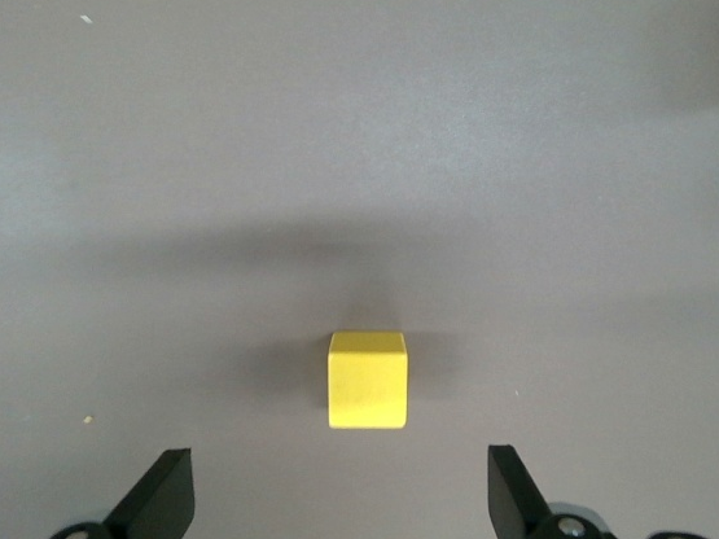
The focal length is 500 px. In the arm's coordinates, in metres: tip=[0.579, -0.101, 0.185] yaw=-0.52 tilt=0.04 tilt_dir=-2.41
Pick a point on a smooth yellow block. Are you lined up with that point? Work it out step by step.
Smooth yellow block: pixel (365, 360)
Going straight down, the gripper lands at: (359, 314)
Gap right in the image ≈ 0.005 m
Gap up in the image ≈ -0.018 m
Image right, in the arm's axes = (cos(yaw), sin(yaw)) = (cos(-0.52), sin(-0.52)) = (0.868, -0.497)
Image up, in the arm's axes = (-sin(yaw), cos(yaw)) = (0.497, 0.868)
Move = gap right * image right + gap up * image up = 0.005 * (0.868, -0.497) + (-0.018) * (0.497, 0.868) = (-0.005, -0.018) m
Target = tip + move = (0.579, -0.101) + (-0.005, -0.018) = (0.574, -0.119) m
Length of the move = sqrt((-0.005)^2 + (-0.018)^2) = 0.019 m
Lined up (within 0.02 m)? 0.019 < 0.02, so yes
